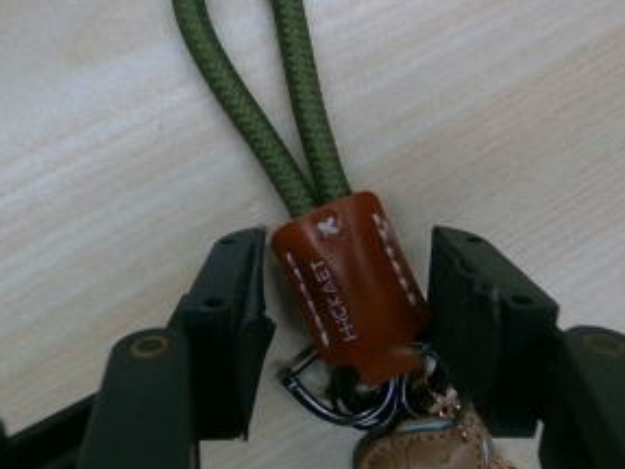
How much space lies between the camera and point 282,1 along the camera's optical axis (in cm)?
10.1

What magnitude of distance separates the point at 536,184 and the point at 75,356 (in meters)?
0.120

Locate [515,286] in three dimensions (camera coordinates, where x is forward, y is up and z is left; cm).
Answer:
(7.2, -0.8, -3.1)

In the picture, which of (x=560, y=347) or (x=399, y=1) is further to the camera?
(x=399, y=1)

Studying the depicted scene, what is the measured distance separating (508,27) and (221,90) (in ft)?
0.233

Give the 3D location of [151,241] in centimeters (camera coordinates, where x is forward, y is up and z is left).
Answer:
(10.9, -0.2, 3.7)

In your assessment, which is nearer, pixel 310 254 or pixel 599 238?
pixel 310 254

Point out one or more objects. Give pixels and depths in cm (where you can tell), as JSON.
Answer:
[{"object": "small tan charm", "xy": [419, 461], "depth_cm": 11.7}, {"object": "metal rings", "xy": [327, 389]}, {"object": "table", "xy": [11, 134], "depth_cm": 10.3}]

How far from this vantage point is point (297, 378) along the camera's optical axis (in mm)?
111

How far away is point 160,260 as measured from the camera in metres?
0.109

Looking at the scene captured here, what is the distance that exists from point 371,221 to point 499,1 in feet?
0.211

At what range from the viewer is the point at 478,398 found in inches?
2.95

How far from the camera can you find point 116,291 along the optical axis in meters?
0.109

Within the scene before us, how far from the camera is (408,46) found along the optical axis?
4.40 inches

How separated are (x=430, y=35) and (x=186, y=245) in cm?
7.6

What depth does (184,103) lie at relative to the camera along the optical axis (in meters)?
0.107

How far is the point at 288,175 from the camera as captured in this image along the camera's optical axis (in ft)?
0.341

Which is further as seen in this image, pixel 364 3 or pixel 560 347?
pixel 364 3
